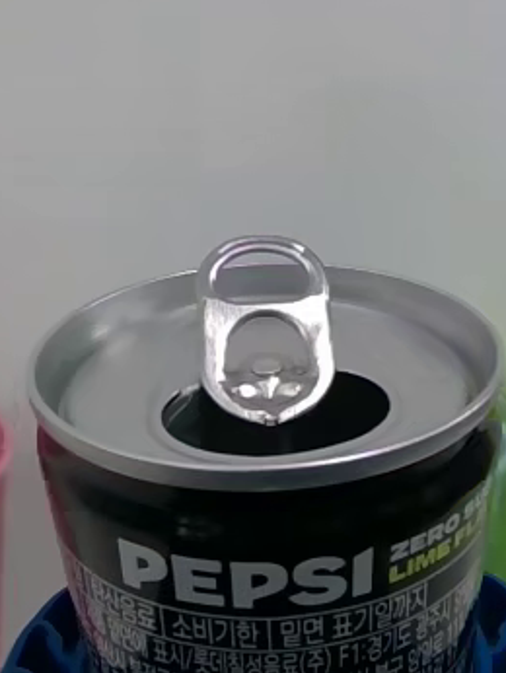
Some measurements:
The depth at the spot at x=195, y=139 is 39.1 centimetres.
The depth at the spot at x=487, y=197 is 47.1 centimetres.
The depth at the spot at x=109, y=212 is 38.4 centimetres.
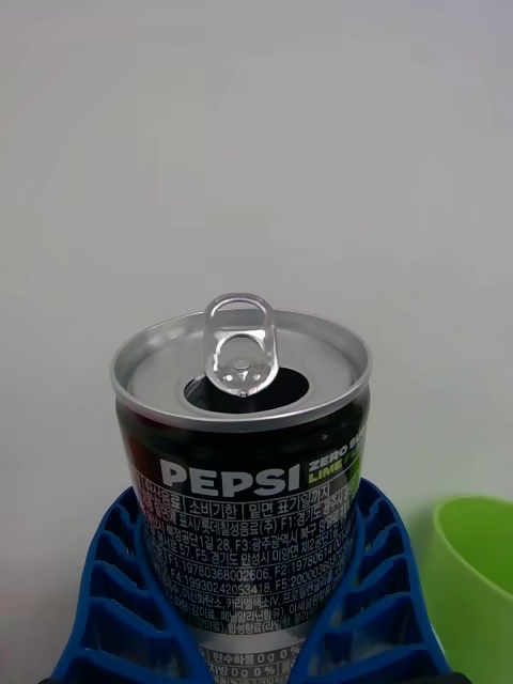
The depth at the spot at x=267, y=169 is 25.8 centimetres.
The depth at the spot at x=476, y=352 is 37.0 centimetres.
The depth at the spot at x=364, y=138 is 28.0 centimetres.
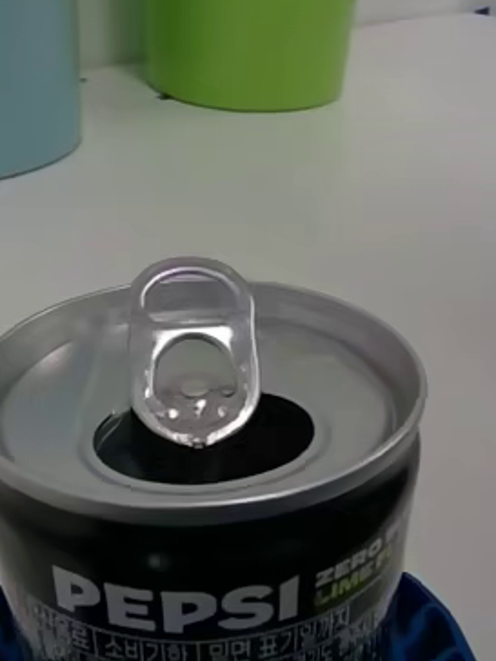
The depth at the spot at x=291, y=273 is 31.3 centimetres.
The depth at the spot at x=475, y=249 is 34.3 centimetres.
The depth at the spot at x=9, y=60 is 35.1 centimetres.
